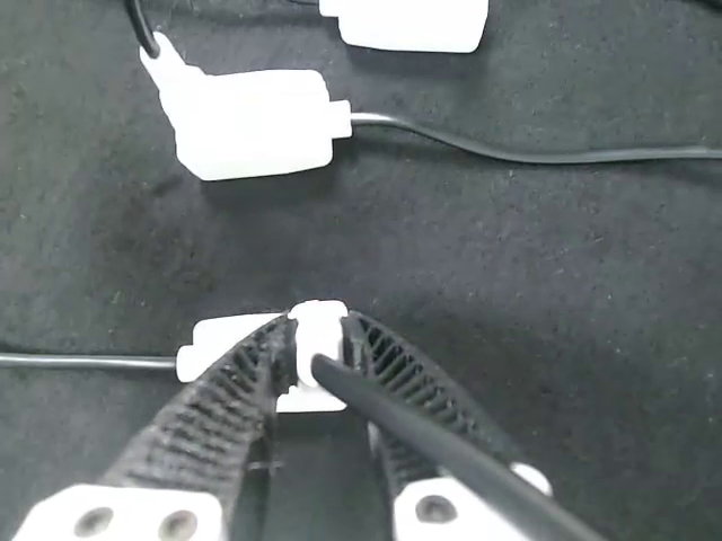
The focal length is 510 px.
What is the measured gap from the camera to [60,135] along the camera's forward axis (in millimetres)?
189

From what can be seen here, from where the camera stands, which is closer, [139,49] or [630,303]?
[630,303]

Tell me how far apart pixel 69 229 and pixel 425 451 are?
15.6cm

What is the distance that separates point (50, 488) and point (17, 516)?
0.050 ft

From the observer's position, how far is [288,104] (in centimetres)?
16.3

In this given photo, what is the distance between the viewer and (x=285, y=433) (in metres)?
0.170

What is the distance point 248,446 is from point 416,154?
0.397ft

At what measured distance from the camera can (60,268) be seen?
0.182 meters

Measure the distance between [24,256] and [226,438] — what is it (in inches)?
5.43

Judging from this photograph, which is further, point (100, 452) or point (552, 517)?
point (100, 452)

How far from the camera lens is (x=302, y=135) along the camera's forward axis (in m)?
0.164

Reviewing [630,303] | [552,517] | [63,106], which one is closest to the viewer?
[552,517]

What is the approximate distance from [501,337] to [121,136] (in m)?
0.152

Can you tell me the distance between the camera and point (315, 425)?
170mm

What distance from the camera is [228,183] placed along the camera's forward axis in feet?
0.597

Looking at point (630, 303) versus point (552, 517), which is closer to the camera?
point (552, 517)

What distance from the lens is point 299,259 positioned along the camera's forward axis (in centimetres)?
17.7

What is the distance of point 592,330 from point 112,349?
0.531 ft

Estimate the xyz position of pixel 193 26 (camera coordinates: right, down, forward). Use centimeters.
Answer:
(-6.0, -8.7, 19.0)

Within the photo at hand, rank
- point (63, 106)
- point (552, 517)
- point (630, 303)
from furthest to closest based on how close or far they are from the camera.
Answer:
point (63, 106), point (630, 303), point (552, 517)

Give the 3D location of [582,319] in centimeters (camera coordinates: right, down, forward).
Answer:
(7.5, 1.9, 16.8)

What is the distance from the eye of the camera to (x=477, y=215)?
175 millimetres

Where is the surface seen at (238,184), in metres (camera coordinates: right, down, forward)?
(-0.041, -0.028, 0.182)
